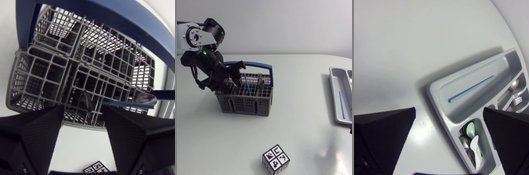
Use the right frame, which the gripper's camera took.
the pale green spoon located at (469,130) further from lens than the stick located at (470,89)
Nope.

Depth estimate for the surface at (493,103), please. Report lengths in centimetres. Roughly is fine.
22 centimetres.

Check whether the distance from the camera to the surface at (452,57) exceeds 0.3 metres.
Nope.

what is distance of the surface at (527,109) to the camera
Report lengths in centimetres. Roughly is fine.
35 centimetres.

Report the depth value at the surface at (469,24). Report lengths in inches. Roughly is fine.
11 inches.

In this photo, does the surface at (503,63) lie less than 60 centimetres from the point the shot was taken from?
Yep.

